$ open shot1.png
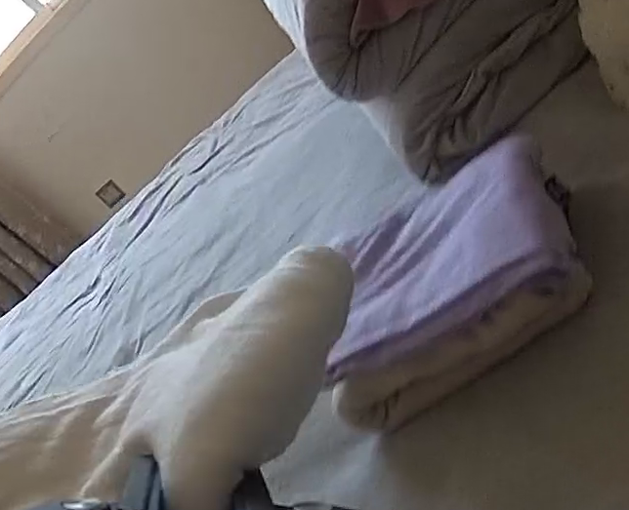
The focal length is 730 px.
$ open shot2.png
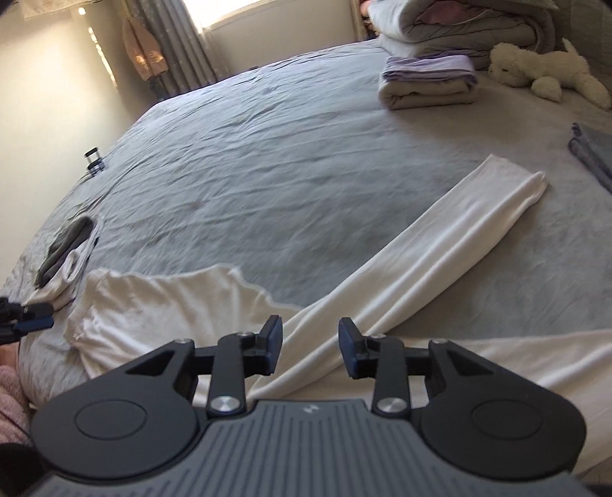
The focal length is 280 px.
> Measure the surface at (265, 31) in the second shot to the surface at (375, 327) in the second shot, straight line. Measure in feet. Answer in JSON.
{"answer_ft": 8.7}
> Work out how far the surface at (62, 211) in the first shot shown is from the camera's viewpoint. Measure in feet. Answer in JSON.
{"answer_ft": 8.8}
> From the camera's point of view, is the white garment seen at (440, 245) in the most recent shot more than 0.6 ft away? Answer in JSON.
{"answer": true}
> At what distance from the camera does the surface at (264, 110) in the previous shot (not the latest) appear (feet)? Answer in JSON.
{"answer_ft": 4.3}
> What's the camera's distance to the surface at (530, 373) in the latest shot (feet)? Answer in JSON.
{"answer_ft": 0.5}
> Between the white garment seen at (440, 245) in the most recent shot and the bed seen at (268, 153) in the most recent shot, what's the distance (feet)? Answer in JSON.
{"answer_ft": 1.1}
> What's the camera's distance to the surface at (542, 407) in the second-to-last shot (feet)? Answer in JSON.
{"answer_ft": 1.4}
